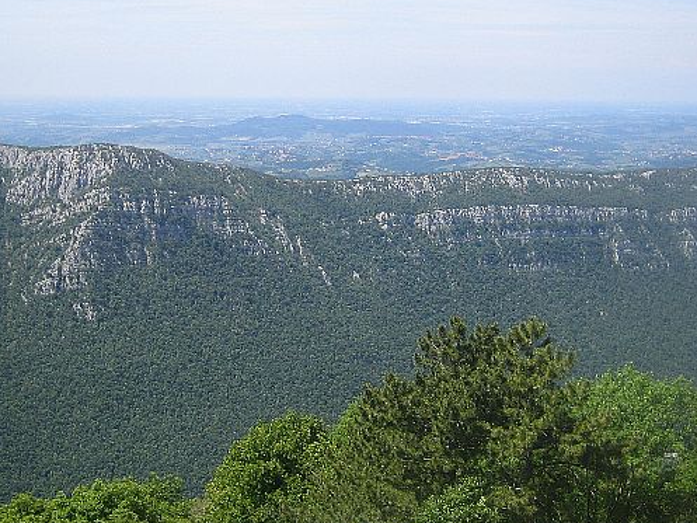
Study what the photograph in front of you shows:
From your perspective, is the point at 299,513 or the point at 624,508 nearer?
the point at 624,508

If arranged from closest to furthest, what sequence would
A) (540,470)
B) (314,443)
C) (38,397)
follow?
(540,470) < (314,443) < (38,397)

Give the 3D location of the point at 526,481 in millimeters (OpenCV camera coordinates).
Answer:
(3672, 4552, 17149)

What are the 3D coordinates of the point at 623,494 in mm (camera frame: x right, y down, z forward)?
(6162, 5222, 18755)

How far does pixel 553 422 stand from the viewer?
16.8 metres

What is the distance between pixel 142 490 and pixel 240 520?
9.35 metres

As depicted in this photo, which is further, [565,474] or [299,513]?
[299,513]

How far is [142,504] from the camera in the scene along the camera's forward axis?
110 ft

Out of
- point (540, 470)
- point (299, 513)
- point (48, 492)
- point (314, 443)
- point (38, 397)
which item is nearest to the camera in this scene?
point (540, 470)

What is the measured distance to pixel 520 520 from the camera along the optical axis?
57.8 feet

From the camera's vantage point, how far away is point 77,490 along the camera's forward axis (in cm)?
3693

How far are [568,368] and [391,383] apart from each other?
4.59 m

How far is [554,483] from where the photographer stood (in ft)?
58.3

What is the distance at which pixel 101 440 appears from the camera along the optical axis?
71.1 metres

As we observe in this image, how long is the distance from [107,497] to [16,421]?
140ft

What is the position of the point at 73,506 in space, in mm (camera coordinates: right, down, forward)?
(-11470, 10209, 33366)

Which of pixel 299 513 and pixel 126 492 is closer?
pixel 299 513

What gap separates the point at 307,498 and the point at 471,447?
7.65m

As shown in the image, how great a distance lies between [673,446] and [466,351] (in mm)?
7081

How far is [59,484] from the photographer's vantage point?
63.1 m

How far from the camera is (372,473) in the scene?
65.2ft

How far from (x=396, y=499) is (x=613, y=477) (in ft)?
15.5

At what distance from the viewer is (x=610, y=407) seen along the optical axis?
881 inches
